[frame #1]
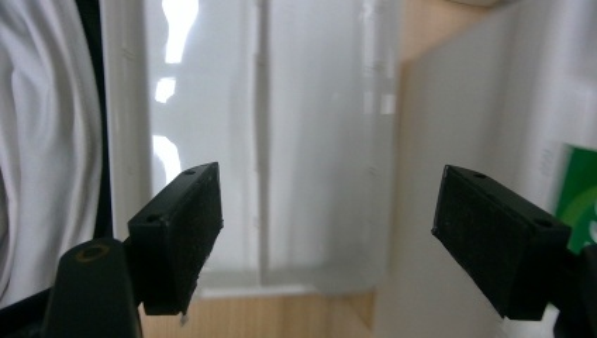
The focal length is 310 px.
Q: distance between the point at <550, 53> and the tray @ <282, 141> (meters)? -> Approximately 0.149m
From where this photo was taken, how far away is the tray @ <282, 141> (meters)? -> Approximately 0.211m
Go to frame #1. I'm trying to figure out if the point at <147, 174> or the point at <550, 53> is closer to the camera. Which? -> The point at <550, 53>
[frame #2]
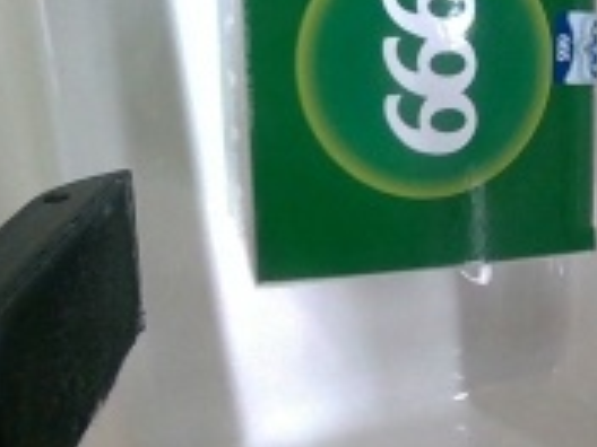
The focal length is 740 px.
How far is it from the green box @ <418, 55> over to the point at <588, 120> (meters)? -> Approximately 0.042m
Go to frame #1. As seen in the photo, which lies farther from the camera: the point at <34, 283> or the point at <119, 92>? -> The point at <34, 283>
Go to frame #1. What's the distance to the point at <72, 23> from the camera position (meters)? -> Approximately 0.188m
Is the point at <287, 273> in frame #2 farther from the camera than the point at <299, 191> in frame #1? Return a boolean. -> False
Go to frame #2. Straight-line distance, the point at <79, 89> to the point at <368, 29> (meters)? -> Approximately 0.100m
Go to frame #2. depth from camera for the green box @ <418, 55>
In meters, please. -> Approximately 0.152m
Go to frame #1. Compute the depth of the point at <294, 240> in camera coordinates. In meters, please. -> Approximately 0.222m
